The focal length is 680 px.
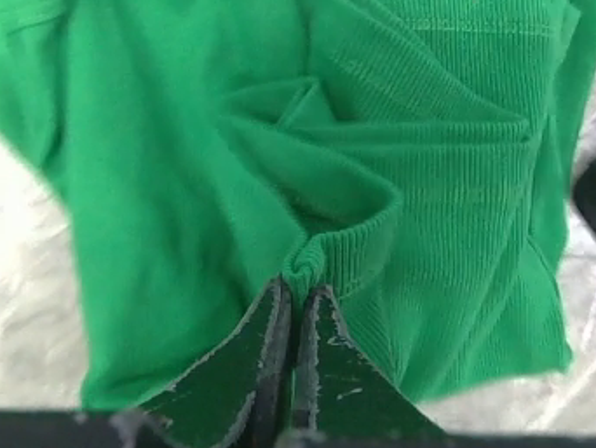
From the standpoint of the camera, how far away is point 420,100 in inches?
7.77

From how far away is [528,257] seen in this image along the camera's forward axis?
228 millimetres

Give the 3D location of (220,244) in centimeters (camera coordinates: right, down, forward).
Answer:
(-2.4, 0.7, 21.4)

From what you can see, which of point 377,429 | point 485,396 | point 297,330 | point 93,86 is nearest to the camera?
point 377,429

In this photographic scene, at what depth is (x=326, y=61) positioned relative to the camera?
7.77 inches

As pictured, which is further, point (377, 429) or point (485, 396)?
point (485, 396)

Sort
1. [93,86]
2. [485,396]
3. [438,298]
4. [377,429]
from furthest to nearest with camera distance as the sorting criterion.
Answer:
1. [485,396]
2. [438,298]
3. [93,86]
4. [377,429]

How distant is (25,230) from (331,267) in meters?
0.107

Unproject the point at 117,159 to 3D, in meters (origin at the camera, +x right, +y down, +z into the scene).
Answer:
(-0.050, -0.018, 0.193)

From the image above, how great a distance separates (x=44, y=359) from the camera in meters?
0.224

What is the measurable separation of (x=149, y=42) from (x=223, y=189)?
46 millimetres

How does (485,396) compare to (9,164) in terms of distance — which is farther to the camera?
(485,396)

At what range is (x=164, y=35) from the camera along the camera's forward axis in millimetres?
195

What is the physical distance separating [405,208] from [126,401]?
0.347 ft

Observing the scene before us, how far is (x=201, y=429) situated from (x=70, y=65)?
133 mm

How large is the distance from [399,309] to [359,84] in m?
0.066

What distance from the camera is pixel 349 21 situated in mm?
192

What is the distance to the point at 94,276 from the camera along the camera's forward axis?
7.91 inches

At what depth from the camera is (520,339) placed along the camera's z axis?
23.5 centimetres

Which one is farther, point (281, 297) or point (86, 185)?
point (86, 185)

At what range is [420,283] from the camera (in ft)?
0.659

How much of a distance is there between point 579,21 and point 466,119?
0.071 metres

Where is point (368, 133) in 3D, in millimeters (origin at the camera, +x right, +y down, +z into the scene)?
(20, -26, 192)
